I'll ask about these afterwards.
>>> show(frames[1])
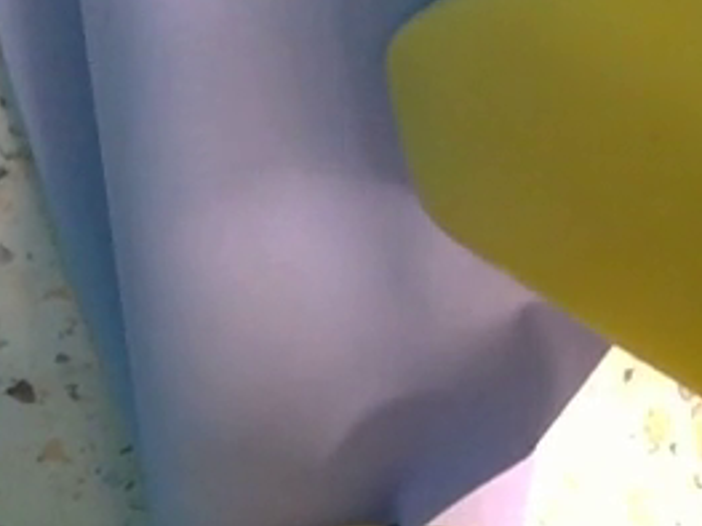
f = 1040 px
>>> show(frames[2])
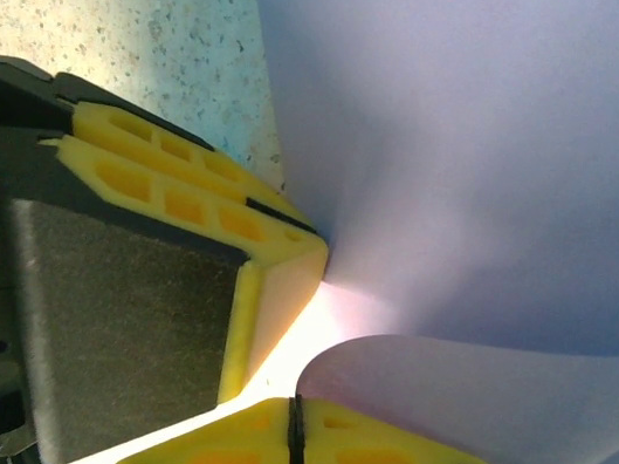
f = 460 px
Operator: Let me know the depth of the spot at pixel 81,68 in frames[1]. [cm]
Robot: 9.2
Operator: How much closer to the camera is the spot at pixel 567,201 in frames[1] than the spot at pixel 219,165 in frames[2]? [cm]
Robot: 5.1
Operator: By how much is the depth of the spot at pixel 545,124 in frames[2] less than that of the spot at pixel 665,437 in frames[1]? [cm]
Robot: 4.1
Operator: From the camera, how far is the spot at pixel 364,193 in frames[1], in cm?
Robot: 9.8
